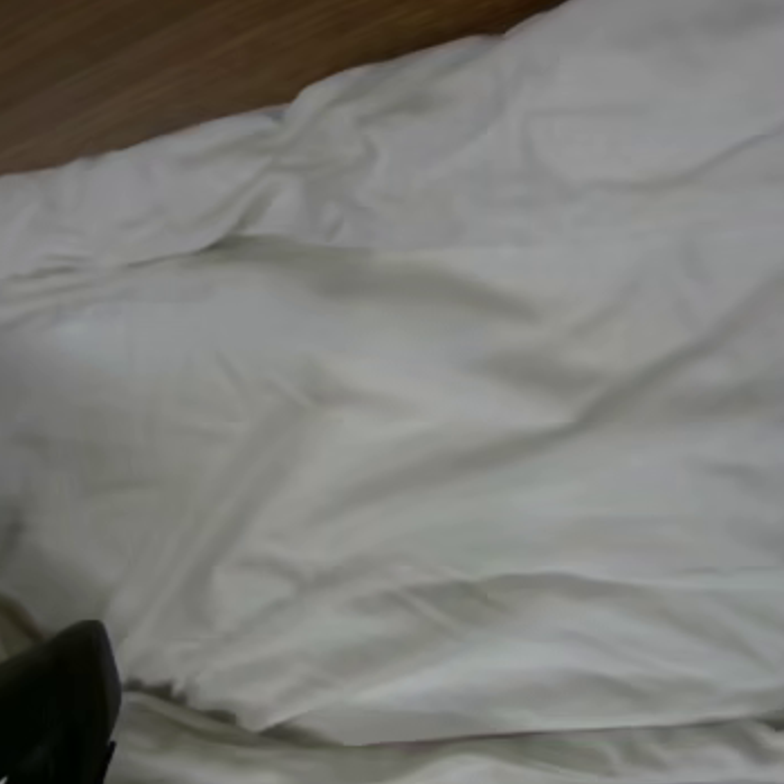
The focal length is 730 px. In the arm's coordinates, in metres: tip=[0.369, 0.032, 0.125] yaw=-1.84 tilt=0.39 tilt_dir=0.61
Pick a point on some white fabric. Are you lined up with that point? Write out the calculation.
White fabric: pixel (639, 353)
Going straight down, the gripper lands at: (615, 430)
Error right in the picture ≈ 0.007 m
Error up in the picture ≈ 0.025 m
Picture right, in the arm's axes = (cos(yaw), sin(yaw)) = (cos(-1.84), sin(-1.84)) = (-0.266, -0.964)
Picture up, in the arm's axes = (-sin(yaw), cos(yaw)) = (0.964, -0.266)
Move = error right × picture right + error up × picture up = 0.007 × (-0.266, -0.964) + 0.025 × (0.964, -0.266) = (0.022, -0.013) m
Goal = tip + move = (0.369, 0.032) + (0.022, -0.013) = (0.391, 0.019) m
Distance to move = √(0.022² + (-0.013)²) = 0.026 m
Lined up (within 0.02 m)? 0.026 ≥ 0.02, so no
